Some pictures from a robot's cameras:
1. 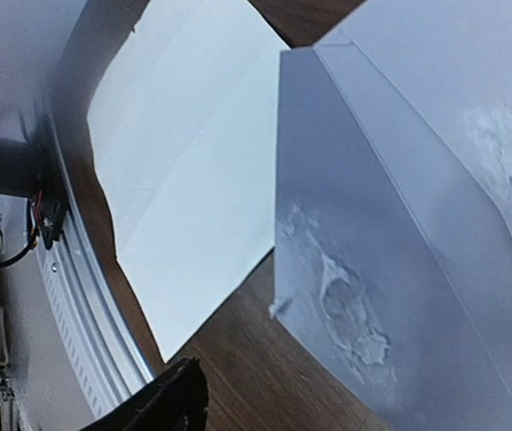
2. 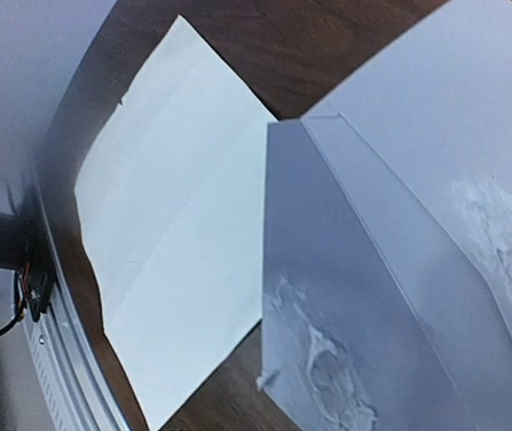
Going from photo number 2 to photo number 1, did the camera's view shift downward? Yes.
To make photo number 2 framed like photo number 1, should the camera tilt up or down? Down.
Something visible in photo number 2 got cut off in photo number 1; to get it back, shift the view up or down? Up.
